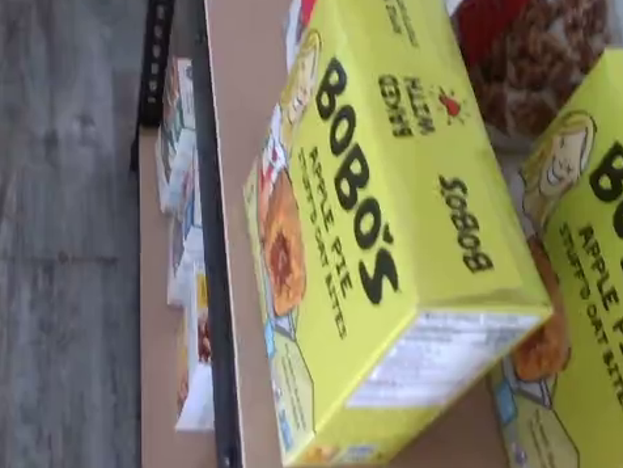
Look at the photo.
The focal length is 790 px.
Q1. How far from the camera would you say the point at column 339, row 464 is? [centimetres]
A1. 35.1 cm

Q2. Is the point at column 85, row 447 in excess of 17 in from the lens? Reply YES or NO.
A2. YES

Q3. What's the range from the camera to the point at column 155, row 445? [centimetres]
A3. 98.3 cm

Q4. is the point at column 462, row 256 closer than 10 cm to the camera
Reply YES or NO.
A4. NO

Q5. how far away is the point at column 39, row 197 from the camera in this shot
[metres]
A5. 1.247 m

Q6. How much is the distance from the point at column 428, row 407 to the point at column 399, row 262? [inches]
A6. 3.3 in

